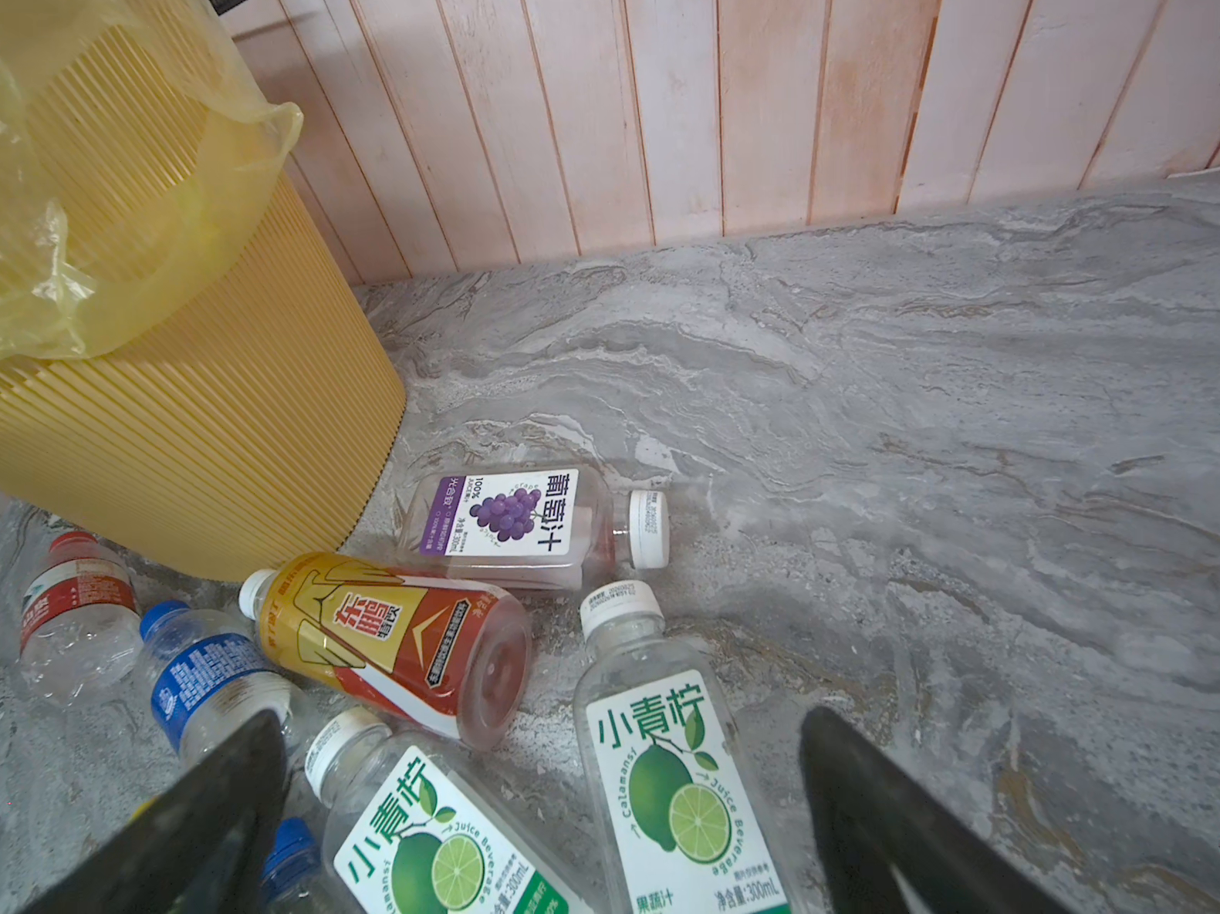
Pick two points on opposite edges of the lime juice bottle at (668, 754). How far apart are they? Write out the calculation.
Real span ≈ 6.2 cm
Endpoints: (586, 771), (737, 740)
Span in pixels = √((737 − 586)² + (771 − 740)²) = 154 px
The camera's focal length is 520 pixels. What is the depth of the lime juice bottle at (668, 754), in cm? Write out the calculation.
Depth = focal length × real span ÷ span in pixels = 520 × 6.2 ÷ 154 = 20.9 cm
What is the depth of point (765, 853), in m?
0.182
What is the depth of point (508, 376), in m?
0.432
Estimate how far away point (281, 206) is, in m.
0.314
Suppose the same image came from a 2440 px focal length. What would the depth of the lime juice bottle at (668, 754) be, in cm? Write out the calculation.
Depth = focal length × real span ÷ span in pixels = 2440 × 6.2 ÷ 154 = 98.2 cm
